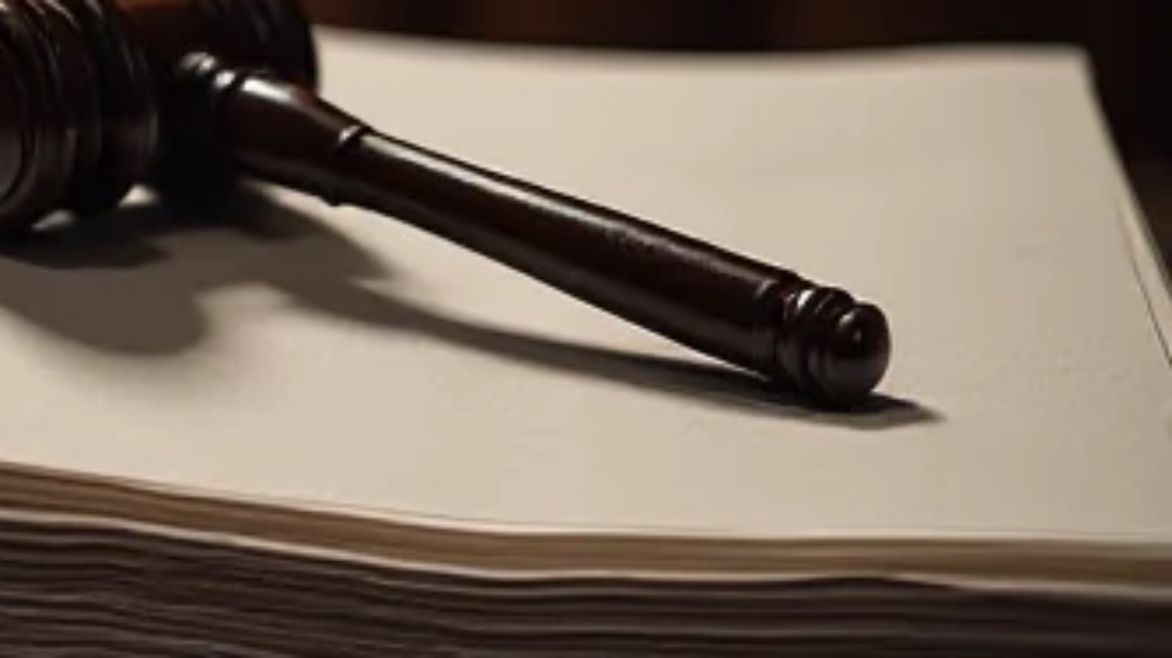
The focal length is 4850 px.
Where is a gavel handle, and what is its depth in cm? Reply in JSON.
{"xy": [547, 239], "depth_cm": 95.5}
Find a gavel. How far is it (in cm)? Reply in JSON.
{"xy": [264, 113], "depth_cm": 102.8}
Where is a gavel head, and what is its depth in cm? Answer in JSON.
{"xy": [78, 85], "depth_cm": 99.9}
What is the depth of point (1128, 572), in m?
0.829
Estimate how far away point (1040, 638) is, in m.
0.832
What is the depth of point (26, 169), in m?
0.996
